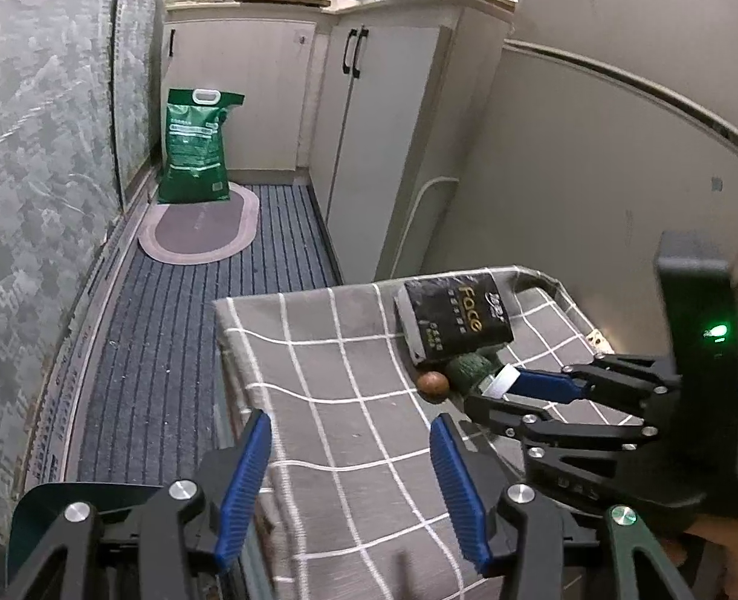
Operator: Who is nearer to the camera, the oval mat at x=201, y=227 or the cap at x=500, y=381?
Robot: the cap
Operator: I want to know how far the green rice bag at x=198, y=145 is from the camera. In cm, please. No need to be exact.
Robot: 111 cm
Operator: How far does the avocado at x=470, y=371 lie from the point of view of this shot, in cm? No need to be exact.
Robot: 22 cm
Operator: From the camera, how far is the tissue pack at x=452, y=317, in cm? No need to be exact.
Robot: 23 cm
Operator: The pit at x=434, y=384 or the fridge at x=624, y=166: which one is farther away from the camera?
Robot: the fridge
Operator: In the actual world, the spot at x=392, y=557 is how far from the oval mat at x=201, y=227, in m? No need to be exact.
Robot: 1.16 m
